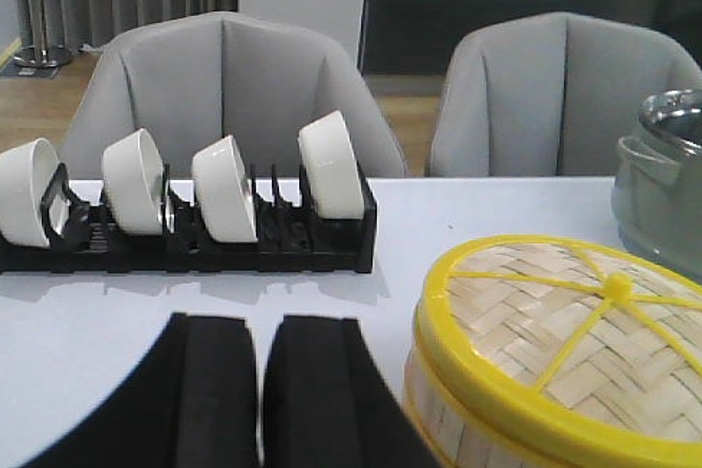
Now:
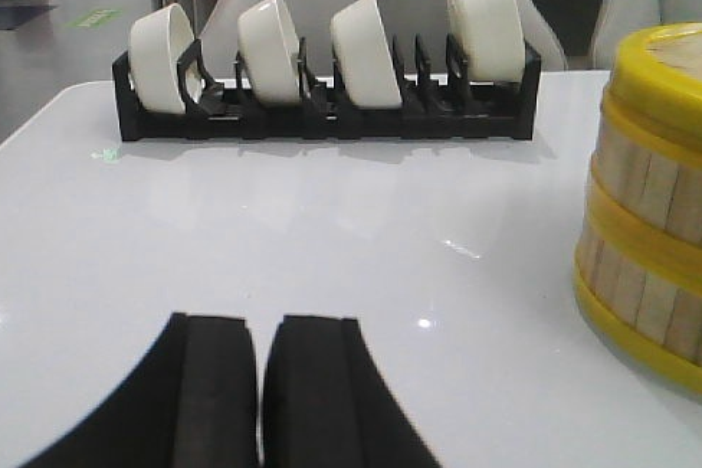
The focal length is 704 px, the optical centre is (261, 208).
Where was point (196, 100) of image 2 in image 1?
[60, 230]
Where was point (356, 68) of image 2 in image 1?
[215, 209]
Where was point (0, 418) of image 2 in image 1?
out of view
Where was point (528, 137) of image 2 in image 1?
[368, 270]
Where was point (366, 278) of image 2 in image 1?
hidden
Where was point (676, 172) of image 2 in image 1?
[462, 425]
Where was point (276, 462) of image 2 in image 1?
on the gripper
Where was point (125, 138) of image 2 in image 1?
out of view
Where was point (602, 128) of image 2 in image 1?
[412, 354]
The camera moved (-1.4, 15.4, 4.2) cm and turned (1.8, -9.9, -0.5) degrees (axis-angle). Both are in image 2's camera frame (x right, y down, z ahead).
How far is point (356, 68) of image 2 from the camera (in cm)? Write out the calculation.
In image 1: (215, 209)
Lens distortion: small
With the camera's turn undone = (215, 209) rotated by (-1.8, 9.9, 0.5) degrees = (337, 231)
Shift in y = 231 − 68 = 163 px
Pixels from centre = 231 − 208 = 23 px
Depth = (focal length × move down − pixels from centre × move ahead) / shift = (704 × 15.4 − 23 × 4.2) / 163 = (10841.6 − 96.6) / 163 = 10745 / 163 = 65.9 cm
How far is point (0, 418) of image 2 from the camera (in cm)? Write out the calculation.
In image 1: out of view, so can't triangulate
Depth by eye ≈ 36.2 cm
